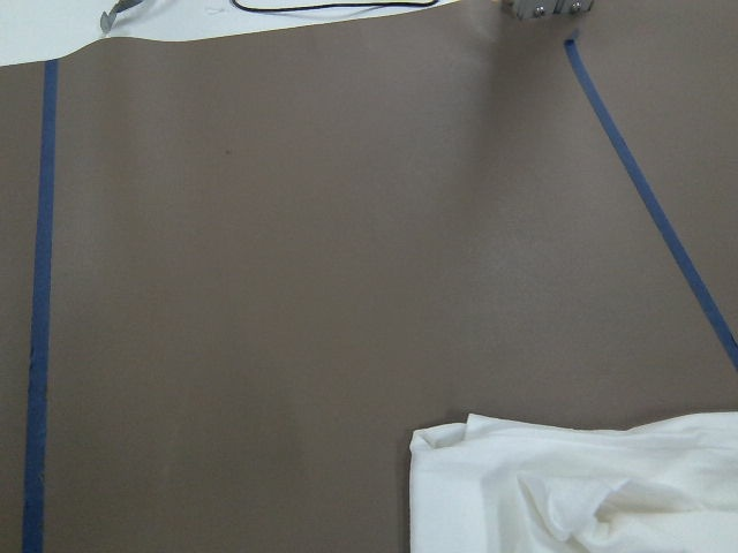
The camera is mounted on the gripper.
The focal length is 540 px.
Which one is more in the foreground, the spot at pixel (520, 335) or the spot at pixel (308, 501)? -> spot at pixel (308, 501)
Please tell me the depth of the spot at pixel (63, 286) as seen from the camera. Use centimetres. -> 32.4
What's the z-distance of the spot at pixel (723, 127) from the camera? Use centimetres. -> 39.9
